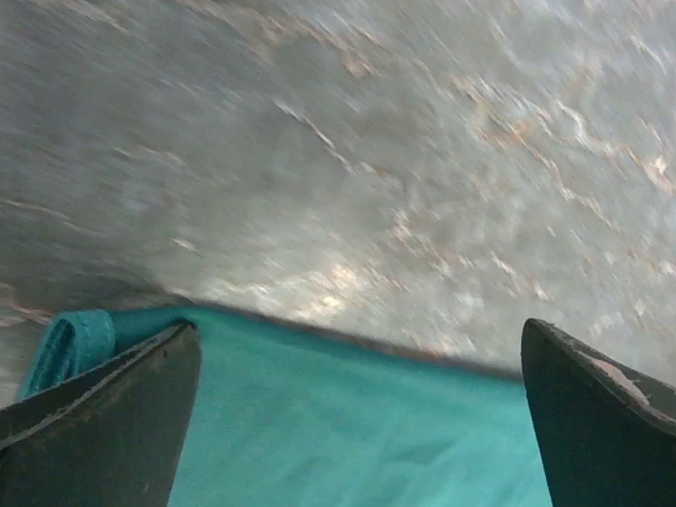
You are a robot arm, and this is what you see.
I'd like to know how much farther the spot at pixel (120, 113) is than the spot at pixel (65, 493) from where the camera is. Reply in plain English. The front-to-back separation from the spot at pixel (65, 493) back to the spot at pixel (120, 113) is 40 millimeters.
Is it the case that the spot at pixel (649, 125) lies farther from the camera than the spot at pixel (508, 70)? Yes
Checking: how far is the spot at pixel (458, 254) from the spot at pixel (649, 125)? Reply in plain English. As the crow flies, the spot at pixel (458, 254) to the spot at pixel (649, 125) is 103 millimeters.
Give me the range from the camera to the spot at pixel (629, 40). Reply in plain English. Measured from the camera, the spot at pixel (629, 40) is 196 millimeters away.
Is the spot at pixel (657, 131) more than 500 millimeters from where the picture was taken? No
Could you tell me how far apart the spot at pixel (629, 40) and the spot at pixel (508, 70) really are? Reply in plain English. From the spot at pixel (629, 40) to the spot at pixel (508, 70) it is 58 millimeters.
